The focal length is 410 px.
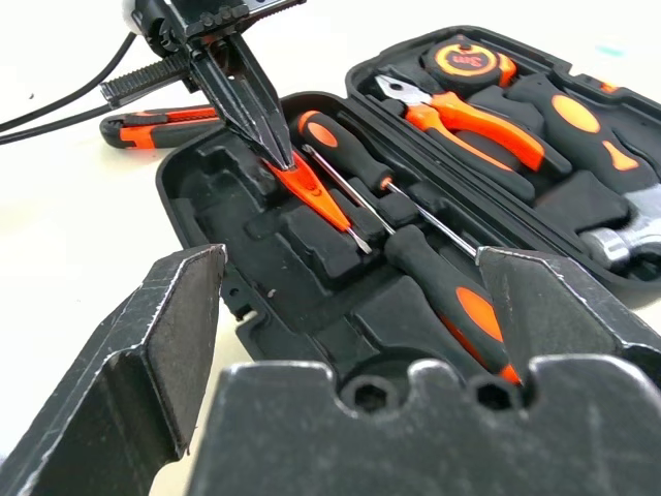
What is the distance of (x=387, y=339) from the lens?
184 mm

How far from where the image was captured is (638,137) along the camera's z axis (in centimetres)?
24.6

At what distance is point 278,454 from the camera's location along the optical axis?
4.2cm

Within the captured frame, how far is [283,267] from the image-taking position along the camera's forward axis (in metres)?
0.231

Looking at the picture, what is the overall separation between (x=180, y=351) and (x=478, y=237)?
0.186 meters

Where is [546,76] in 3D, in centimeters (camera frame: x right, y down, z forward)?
(15.7, -12.0, 29.0)

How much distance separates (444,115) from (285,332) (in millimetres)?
182

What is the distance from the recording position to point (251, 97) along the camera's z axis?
0.214 metres

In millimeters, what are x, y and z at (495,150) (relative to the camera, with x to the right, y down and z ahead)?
(105, -60, 255)

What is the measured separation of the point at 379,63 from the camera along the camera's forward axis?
1.029ft

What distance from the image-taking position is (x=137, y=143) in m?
0.305

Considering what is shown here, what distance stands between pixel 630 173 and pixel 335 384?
252mm

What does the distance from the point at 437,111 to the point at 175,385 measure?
0.847ft

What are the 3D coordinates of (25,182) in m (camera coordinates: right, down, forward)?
(-0.222, -0.047, 0.298)

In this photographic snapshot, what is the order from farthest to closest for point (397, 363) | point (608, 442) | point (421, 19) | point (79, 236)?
point (421, 19) → point (79, 236) → point (397, 363) → point (608, 442)

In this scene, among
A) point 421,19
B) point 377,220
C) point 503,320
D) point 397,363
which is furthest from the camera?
point 421,19

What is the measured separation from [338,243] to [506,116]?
5.68 inches

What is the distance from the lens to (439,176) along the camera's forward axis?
0.233 meters

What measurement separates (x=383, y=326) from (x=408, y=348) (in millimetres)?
15

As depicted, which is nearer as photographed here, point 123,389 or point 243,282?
point 123,389

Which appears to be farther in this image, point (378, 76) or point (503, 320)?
point (378, 76)

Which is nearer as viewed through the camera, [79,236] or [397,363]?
[397,363]

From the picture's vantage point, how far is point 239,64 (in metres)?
0.213
